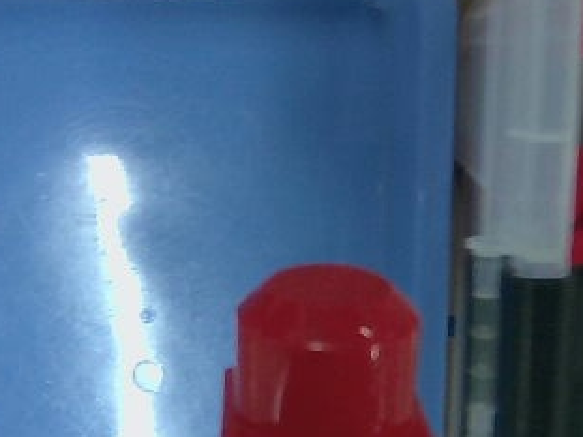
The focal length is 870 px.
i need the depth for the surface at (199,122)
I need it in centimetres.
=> Approximately 37.2 cm
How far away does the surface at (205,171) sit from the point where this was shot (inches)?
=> Approximately 14.8 in
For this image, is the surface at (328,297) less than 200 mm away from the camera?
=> Yes
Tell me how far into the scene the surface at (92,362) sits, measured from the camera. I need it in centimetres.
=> Approximately 38.7 cm
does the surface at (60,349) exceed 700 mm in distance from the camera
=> No
